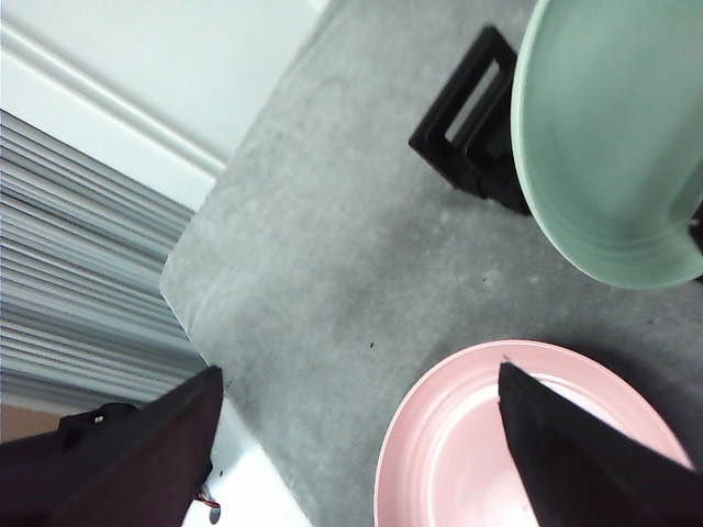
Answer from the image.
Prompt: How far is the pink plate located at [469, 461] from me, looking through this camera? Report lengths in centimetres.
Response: 35

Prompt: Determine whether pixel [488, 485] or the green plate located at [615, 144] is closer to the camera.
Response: green plate located at [615, 144]

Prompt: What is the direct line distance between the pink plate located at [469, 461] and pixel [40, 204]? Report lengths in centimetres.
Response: 137

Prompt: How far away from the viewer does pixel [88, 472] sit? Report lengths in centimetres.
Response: 8

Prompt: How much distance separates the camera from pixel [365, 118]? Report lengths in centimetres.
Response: 62

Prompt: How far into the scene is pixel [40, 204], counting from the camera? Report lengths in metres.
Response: 1.32

